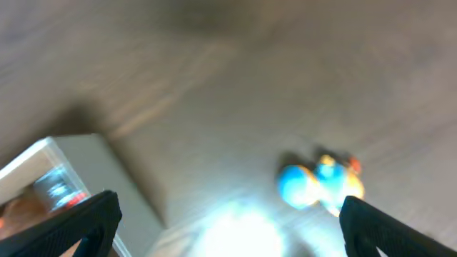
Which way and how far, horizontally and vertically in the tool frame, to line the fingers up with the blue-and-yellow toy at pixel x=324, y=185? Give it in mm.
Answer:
right by 128 millimeters, down by 125 millimeters
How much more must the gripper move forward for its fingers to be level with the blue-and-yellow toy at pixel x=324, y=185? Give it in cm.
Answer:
roughly 17.4 centimeters
